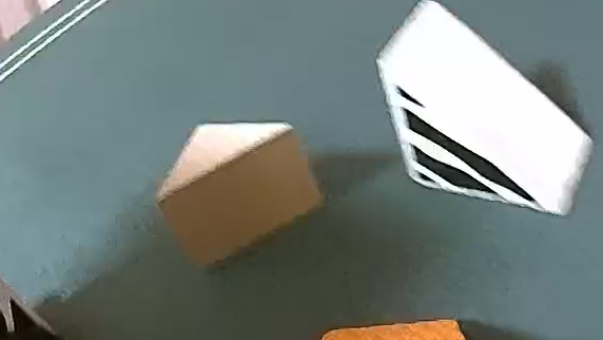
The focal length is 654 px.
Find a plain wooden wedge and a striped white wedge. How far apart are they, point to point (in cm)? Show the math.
Plain wooden wedge: at (239, 189), depth ≈ 16.1 cm
Striped white wedge: at (482, 125), depth ≈ 15.7 cm
Offset across the image ≈ 6.2 cm
Depth offset = 16.1 - 15.7 = 0.4 cm
Straight-line distance = √(offset across the image² + depth offset²) = √(6.2² + 0.4²) = 6.2 cm
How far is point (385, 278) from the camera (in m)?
0.159
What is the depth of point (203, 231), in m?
0.163
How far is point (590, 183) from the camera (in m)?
0.167
